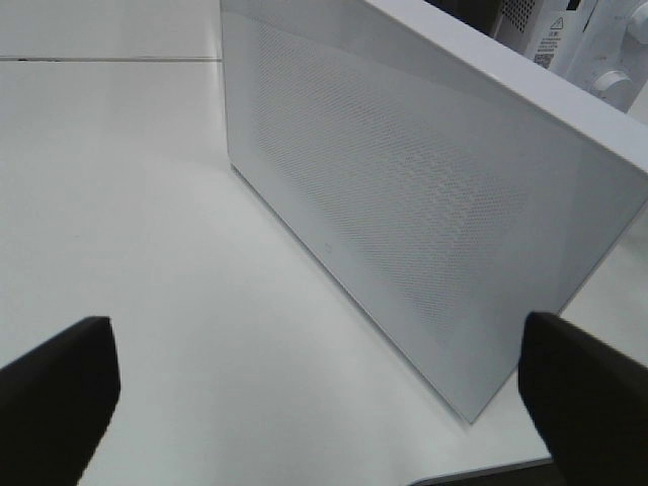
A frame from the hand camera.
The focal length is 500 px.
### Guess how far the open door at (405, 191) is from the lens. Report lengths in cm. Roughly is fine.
approx. 31 cm

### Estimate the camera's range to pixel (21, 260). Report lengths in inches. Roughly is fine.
approx. 17 in

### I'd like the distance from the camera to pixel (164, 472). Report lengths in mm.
approx. 329 mm

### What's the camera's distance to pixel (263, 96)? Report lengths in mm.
approx. 406 mm

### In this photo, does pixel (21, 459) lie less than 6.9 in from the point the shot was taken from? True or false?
true

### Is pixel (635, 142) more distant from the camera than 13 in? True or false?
false

